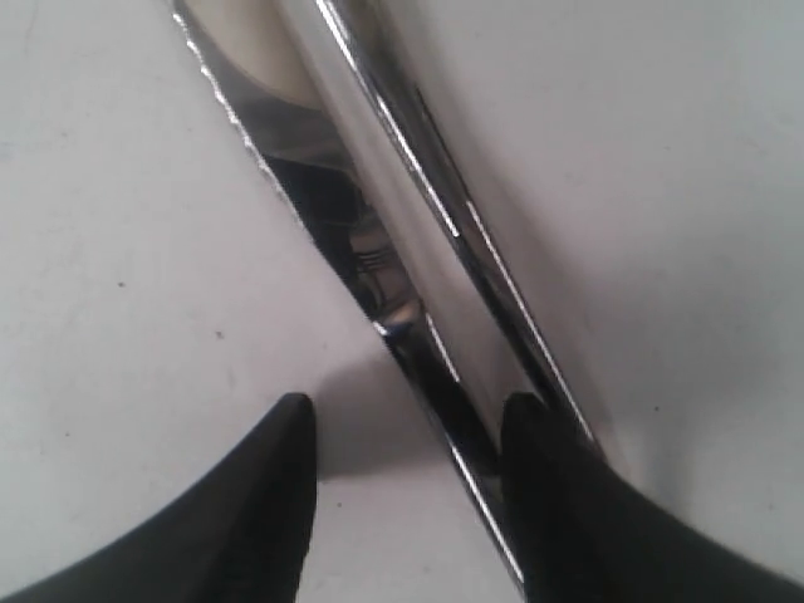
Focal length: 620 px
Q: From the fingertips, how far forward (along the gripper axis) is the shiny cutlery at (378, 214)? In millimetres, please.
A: 19
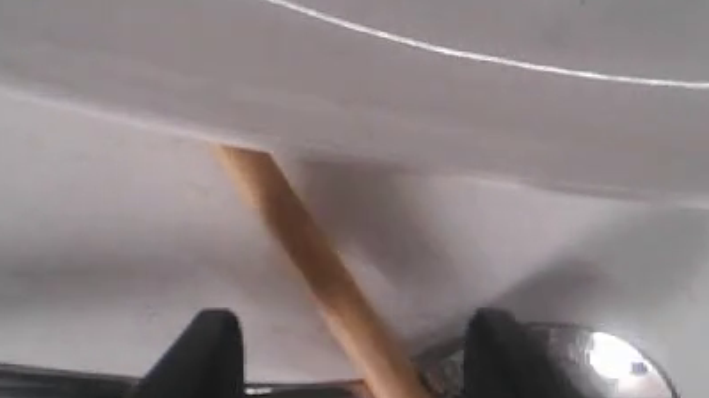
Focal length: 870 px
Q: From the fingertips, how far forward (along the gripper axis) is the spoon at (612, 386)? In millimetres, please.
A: 29
